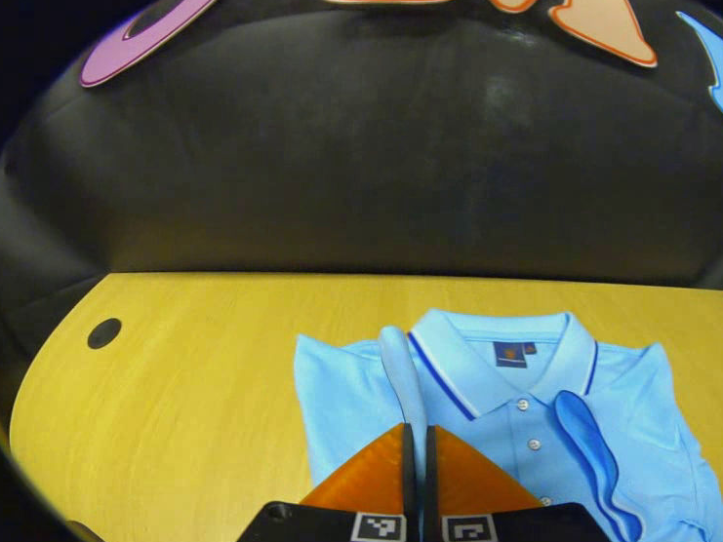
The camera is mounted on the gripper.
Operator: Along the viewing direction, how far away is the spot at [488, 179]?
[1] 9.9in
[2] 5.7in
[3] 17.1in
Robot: [1] 9.9in
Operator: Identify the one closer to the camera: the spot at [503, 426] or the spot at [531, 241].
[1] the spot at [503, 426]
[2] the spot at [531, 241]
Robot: [1] the spot at [503, 426]
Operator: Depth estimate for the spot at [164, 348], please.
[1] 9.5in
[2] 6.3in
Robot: [1] 9.5in
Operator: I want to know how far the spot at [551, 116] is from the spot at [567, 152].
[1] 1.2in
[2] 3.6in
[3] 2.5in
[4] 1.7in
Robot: [4] 1.7in
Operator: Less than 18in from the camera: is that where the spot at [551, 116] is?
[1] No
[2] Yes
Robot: [2] Yes
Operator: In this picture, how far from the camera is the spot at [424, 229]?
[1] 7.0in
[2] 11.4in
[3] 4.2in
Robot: [2] 11.4in
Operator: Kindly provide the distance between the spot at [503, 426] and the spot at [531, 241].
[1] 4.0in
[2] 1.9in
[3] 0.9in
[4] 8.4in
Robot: [4] 8.4in
